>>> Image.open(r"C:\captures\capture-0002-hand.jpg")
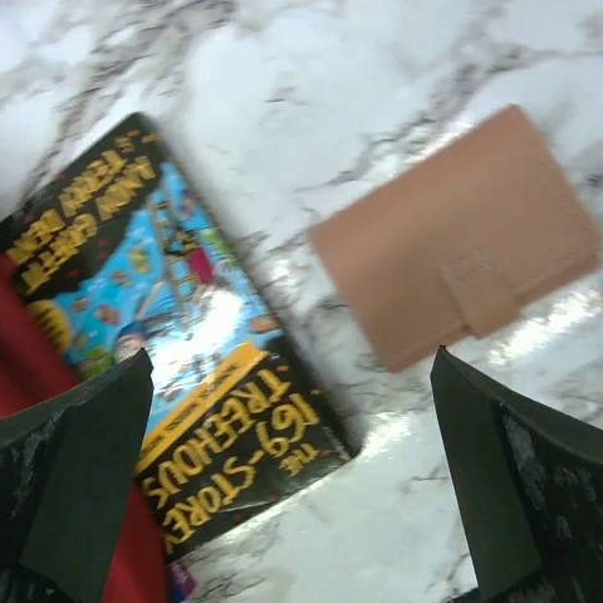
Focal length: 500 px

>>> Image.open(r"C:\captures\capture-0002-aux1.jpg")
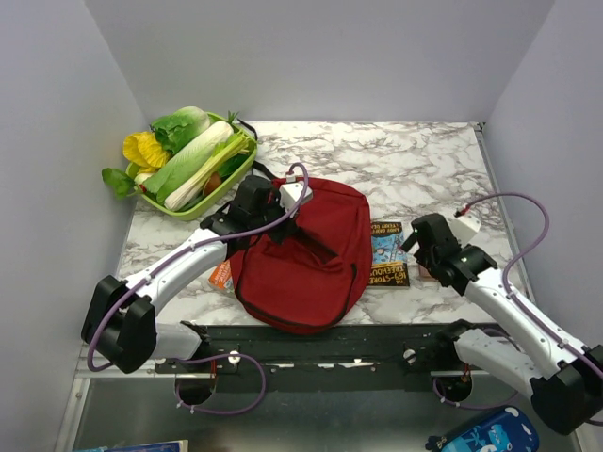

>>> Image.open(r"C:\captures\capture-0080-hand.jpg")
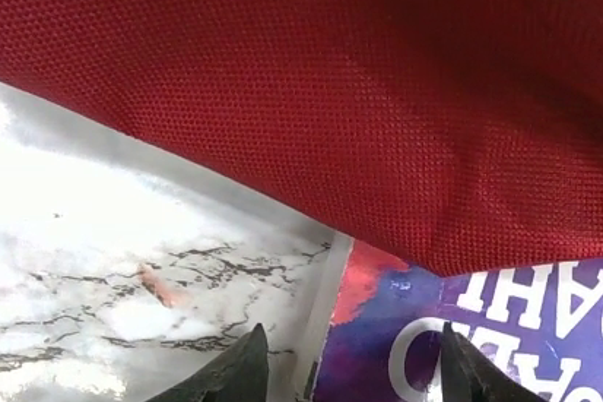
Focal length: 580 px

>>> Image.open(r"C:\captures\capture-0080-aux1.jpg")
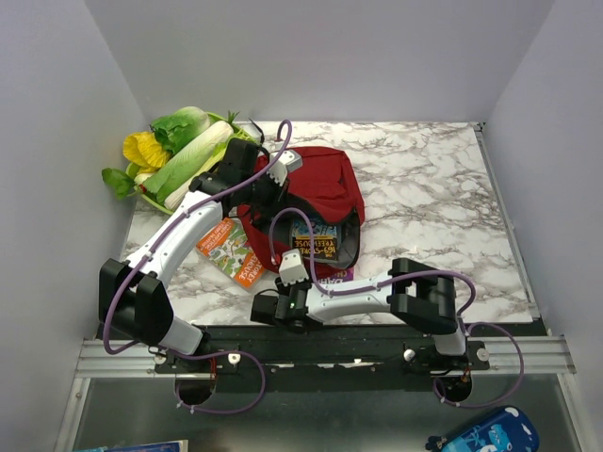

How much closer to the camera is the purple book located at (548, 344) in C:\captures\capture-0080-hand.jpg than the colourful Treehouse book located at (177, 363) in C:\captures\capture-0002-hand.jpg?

8 centimetres

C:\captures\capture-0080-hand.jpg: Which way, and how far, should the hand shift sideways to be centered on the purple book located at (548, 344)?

Right by 6 centimetres

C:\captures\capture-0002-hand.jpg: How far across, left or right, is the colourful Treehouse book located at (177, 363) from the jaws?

Left by 6 centimetres

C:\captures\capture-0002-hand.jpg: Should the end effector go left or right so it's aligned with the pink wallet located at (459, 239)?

Right

